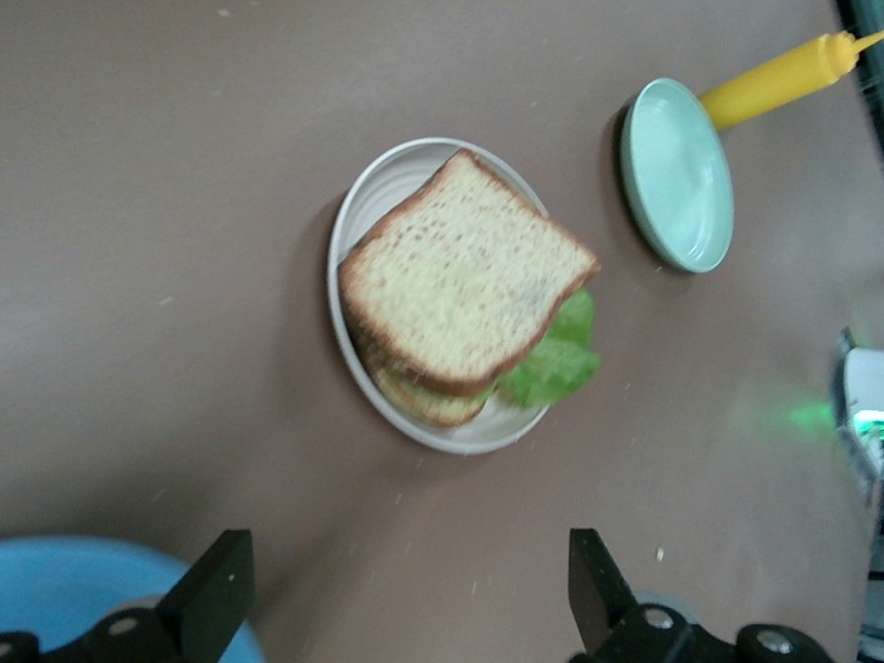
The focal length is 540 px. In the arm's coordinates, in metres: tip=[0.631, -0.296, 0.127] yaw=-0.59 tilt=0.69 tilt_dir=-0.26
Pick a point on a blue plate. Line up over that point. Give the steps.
Blue plate: pixel (62, 583)
Spot straight below the gripper: (260, 487)
Gap right in the image ≈ -0.082 m
Gap up in the image ≈ -0.025 m
Image right, in the arm's axes = (cos(yaw), sin(yaw)) = (cos(-0.59), sin(-0.59)) = (0.831, -0.556)
Image up, in the arm's axes = (-sin(yaw), cos(yaw)) = (0.556, 0.831)
Move = gap right × image right + gap up × image up = -0.082 × (0.831, -0.556) + (-0.025) × (0.556, 0.831) = (-0.082, 0.025) m
Target = tip + move = (0.631, -0.296) + (-0.082, 0.025) = (0.549, -0.271) m
Distance to move = √((-0.082)² + 0.025²) = 0.086 m
Lined up already (within 0.02 m)? 0.086 ≥ 0.02, so no
